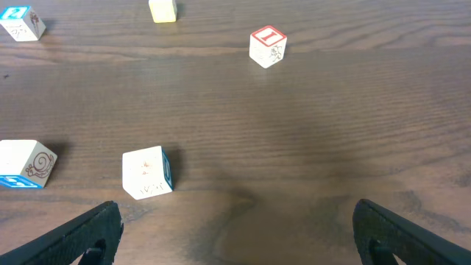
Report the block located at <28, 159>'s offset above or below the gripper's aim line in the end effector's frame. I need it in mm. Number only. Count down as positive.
24
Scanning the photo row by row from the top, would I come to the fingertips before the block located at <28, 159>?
no
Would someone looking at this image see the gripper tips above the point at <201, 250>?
yes
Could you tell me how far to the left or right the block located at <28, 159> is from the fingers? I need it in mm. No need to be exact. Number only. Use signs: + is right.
-158
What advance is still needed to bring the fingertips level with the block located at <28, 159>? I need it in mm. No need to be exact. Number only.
84
